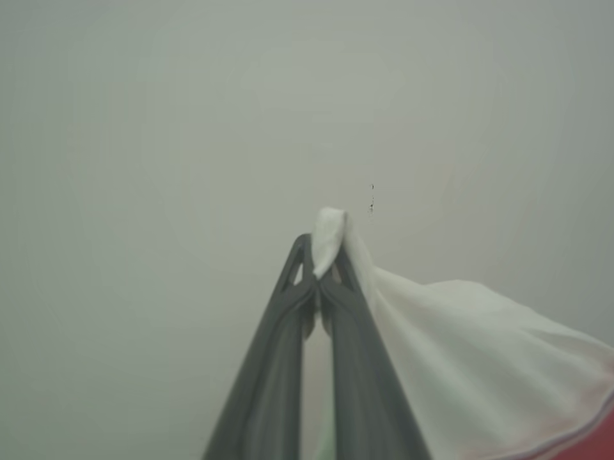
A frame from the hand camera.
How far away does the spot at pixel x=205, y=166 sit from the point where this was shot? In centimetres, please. 40.9 cm.
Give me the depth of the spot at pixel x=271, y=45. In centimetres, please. 42.0 cm.
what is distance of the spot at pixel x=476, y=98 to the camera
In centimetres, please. 44.7 cm.
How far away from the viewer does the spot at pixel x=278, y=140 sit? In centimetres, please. 42.0 cm.
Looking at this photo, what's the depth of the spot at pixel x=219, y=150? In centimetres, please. 41.1 cm.
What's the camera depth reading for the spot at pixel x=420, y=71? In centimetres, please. 44.0 cm.
